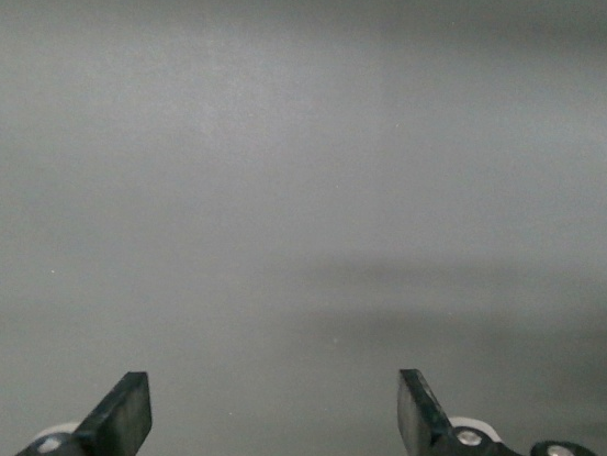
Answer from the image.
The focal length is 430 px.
Query: Give me the range from the camera to the point at 134,158. Report lengths in mm.
Result: around 543 millimetres
Query: Give me the range from the camera to the point at 273,115. Report lengths in mm.
Result: around 533 millimetres
Query: Give me the range from the camera to the point at 45,329. Report lengths in mm.
Result: around 582 millimetres
Query: Give me the range from the camera to the point at 263,131. Report lengths in mm.
Result: around 536 millimetres
Query: Give me the range from the camera to the point at 205,295. Report lengths in mm.
Result: around 571 millimetres
Query: Give me the range from the camera to the point at 40,309. Report lengths in mm.
Result: around 577 millimetres
Query: Work out how far the point at 523,207 is from the camera's viewpoint. Report lengths in mm.
Result: around 547 millimetres
